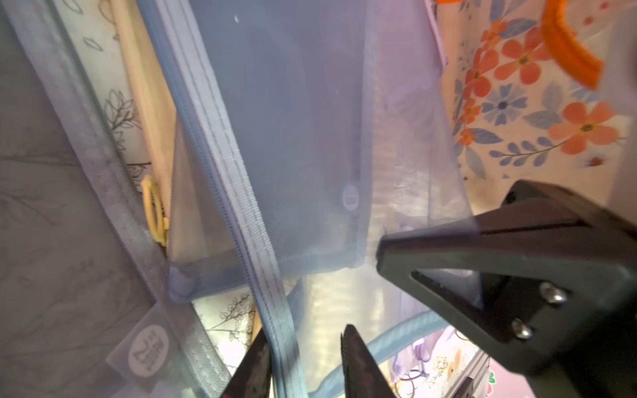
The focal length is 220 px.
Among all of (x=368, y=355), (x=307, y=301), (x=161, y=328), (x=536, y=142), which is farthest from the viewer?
(x=536, y=142)

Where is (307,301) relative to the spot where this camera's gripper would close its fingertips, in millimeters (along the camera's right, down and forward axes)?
(-3, 11, 58)

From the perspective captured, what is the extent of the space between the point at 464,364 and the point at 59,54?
2.008 feet

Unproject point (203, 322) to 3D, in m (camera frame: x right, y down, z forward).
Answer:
(-0.054, 0.054, 0.111)

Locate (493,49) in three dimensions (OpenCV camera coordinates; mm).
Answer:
(185, -149, 226)

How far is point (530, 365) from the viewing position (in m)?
0.083

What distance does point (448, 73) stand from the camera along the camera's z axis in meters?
0.272

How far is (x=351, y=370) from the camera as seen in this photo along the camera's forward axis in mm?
74

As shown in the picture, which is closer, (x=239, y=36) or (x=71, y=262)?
(x=71, y=262)

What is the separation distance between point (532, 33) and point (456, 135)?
0.098 meters

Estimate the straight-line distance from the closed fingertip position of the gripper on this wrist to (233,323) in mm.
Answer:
51

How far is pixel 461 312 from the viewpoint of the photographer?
94 millimetres

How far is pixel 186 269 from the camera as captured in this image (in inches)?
4.12

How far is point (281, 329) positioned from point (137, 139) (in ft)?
0.301

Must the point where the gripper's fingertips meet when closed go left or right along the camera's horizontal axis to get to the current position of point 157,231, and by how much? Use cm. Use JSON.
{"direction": "left", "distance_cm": 6.5}

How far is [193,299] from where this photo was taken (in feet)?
0.349

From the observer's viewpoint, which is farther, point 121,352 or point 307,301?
point 307,301

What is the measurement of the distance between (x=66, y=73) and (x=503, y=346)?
0.183 m

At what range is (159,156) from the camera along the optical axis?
0.093 meters

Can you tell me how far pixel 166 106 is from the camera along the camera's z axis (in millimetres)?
95

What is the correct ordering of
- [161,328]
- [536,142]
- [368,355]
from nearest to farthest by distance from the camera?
1. [368,355]
2. [161,328]
3. [536,142]

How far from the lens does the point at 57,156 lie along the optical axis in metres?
0.078

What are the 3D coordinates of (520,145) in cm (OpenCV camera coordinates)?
(21.0, -5.7, 22.4)

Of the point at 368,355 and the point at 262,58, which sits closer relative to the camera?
the point at 368,355

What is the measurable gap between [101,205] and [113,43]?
59 millimetres

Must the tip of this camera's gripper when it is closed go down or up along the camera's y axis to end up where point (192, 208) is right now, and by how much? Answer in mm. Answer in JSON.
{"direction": "up", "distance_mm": 50}
